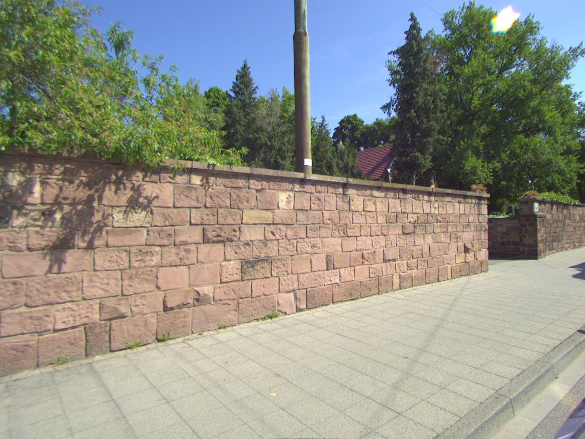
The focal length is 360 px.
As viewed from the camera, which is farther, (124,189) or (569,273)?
(569,273)

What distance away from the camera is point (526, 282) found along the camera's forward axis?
7.51 m

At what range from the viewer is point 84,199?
3580mm

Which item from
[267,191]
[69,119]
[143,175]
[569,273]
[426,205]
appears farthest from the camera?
[569,273]

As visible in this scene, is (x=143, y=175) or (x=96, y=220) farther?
(x=143, y=175)

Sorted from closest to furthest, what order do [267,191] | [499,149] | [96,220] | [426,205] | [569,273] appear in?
1. [96,220]
2. [267,191]
3. [426,205]
4. [569,273]
5. [499,149]

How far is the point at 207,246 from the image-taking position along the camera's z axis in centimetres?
438

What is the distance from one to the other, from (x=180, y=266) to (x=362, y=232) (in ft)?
10.3

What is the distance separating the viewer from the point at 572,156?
27059 mm

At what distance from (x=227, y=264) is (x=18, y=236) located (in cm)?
205

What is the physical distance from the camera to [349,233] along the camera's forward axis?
5910 millimetres

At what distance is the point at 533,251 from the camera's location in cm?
1230

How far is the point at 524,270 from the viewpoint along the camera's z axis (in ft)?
31.0

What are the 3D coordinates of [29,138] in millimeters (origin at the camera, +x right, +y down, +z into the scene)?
(-2133, -636, 3028)

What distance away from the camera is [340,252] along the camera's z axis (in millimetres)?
5775

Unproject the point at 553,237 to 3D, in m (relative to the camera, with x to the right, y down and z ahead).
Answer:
(9.96, 0.67, 13.46)

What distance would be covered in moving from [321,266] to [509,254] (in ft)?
34.2

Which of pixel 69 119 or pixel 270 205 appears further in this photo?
pixel 270 205

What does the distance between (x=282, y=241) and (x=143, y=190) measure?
6.34ft

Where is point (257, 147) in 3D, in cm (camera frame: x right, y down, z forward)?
(-245, -486, 2545)

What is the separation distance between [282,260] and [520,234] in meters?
11.6

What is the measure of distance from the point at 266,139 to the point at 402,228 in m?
18.8

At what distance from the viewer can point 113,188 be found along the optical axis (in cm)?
377
